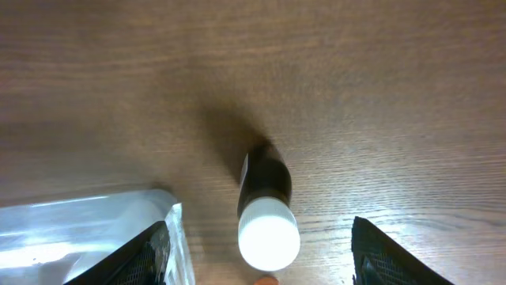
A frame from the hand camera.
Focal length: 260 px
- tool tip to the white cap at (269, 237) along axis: 1.9 cm
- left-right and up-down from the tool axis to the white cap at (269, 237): right 0.9 cm, down 2.0 cm
